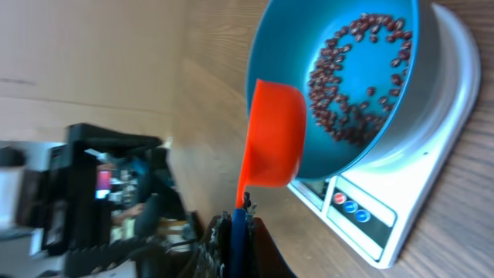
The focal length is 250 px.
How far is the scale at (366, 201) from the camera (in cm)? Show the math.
Physical size: about 19.1 cm
Opposite edges: (334, 232), (477, 51)
Size in pixels = sqrt((477 - 334)^2 + (232 - 51)^2) = 231 px
Depth = focal length * physical size / size in pixels = 250 * 19.1 / 231 = 20.7 cm
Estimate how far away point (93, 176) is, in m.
0.256
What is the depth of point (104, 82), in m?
0.840
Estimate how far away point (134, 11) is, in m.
0.790
